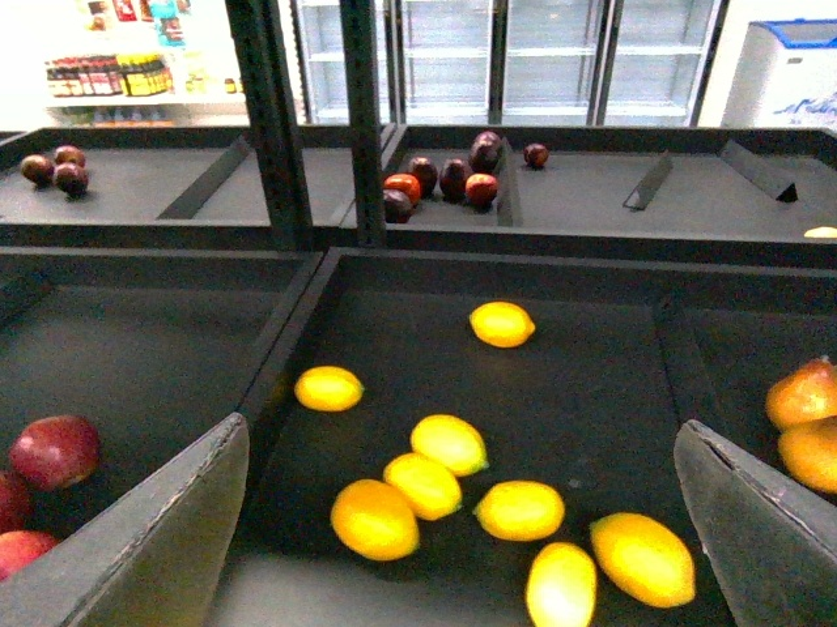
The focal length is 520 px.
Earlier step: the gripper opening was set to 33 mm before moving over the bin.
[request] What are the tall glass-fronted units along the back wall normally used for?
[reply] Keeping food and drinks cold
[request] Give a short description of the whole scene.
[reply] A gripper is reaching over dark produce bins in what looks like a shop. Yellow fruits lie scattered in the middle bin, with reddish and orange produce in the bins around it. Glass-fronted coolers and a shelf of bottles are in the background.
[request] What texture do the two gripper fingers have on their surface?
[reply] Fine parallel ridges, like layer lines
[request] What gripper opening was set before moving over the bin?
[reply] The gripper opening was set to 33 mm.
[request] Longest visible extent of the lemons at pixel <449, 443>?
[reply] roughly 9 cm
